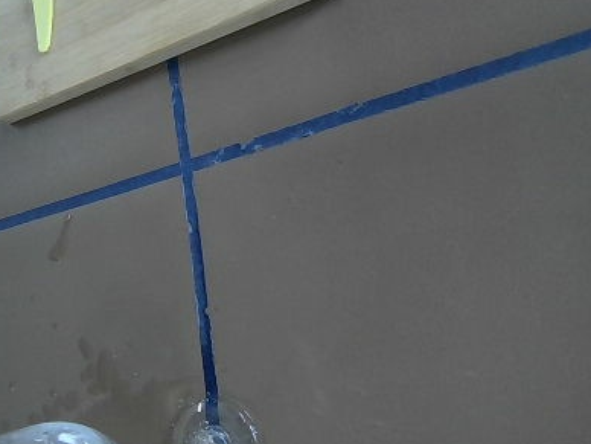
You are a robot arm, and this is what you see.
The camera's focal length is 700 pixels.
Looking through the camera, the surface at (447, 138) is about 40.8cm away.
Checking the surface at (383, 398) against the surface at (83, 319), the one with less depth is the surface at (383, 398).
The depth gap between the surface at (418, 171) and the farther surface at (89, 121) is 13.7cm.
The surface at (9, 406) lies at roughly 57.2cm from the camera.
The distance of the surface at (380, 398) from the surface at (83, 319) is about 24.7cm.
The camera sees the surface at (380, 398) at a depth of 41.5cm.
